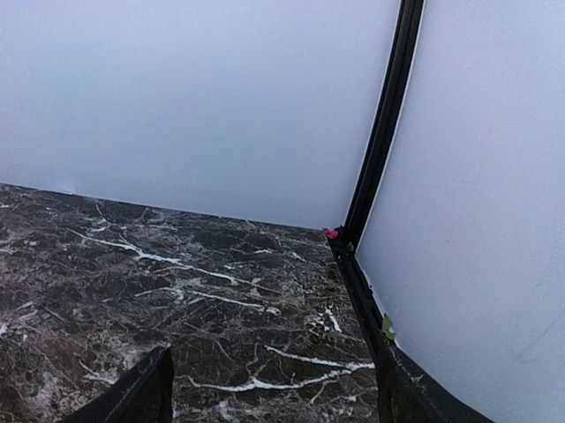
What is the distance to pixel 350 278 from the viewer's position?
45.5 cm

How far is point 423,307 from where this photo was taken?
0.332m

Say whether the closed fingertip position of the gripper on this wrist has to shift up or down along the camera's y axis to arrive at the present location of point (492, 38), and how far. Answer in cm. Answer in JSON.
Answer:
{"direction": "up", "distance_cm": 25.0}

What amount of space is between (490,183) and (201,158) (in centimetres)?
43.6

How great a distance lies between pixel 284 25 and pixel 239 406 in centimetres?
50.9

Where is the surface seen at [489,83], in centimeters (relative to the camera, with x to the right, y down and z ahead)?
(23.7, -14.2, 25.4)

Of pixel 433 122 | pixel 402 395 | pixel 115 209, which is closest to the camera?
pixel 402 395

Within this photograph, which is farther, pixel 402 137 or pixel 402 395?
pixel 402 137

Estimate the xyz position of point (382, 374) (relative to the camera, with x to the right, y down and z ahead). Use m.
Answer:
(0.037, 0.055, 0.089)

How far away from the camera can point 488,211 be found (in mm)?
251

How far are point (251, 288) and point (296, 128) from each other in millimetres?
280

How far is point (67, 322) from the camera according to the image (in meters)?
0.245

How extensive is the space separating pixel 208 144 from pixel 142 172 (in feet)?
0.442

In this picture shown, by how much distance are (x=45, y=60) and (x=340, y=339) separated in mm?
663

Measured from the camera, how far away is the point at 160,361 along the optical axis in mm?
84

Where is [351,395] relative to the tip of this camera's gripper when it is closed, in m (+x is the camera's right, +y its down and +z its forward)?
(0.073, 0.120, 0.149)

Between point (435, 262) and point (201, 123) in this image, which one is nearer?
point (435, 262)

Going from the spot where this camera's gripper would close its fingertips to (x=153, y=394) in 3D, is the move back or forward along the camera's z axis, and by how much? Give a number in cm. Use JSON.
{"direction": "back", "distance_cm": 1.8}

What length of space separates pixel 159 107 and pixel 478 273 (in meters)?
0.512

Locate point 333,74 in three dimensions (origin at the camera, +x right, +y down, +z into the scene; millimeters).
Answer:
(98, -230, 462)

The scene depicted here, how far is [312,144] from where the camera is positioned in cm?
51.2

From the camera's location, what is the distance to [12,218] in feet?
1.210

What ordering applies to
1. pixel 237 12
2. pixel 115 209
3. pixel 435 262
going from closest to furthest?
pixel 435 262 → pixel 237 12 → pixel 115 209

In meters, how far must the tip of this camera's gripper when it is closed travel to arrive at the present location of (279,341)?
0.218

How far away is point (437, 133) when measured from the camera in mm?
356

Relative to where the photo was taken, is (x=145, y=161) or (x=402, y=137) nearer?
(x=402, y=137)

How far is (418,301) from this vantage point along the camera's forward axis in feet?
1.130
